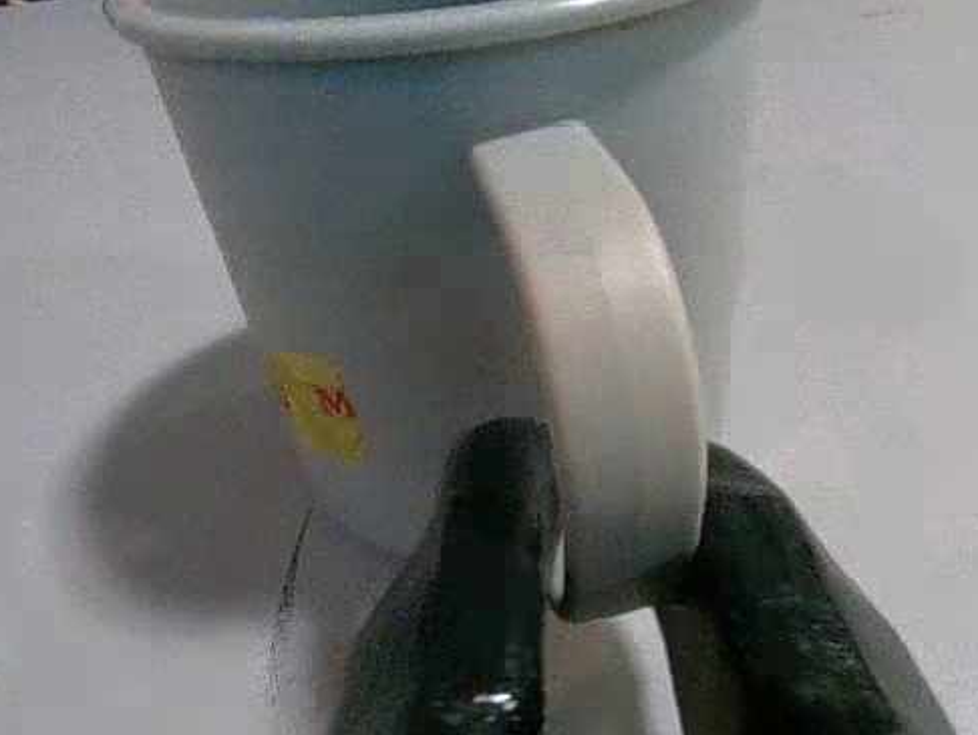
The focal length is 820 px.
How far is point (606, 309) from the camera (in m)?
0.07
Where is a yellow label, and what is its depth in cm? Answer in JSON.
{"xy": [310, 387], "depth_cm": 11.9}
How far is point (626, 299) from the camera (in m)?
0.07
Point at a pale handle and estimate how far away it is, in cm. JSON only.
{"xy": [584, 244], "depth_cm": 6.9}
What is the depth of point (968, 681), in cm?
11.3
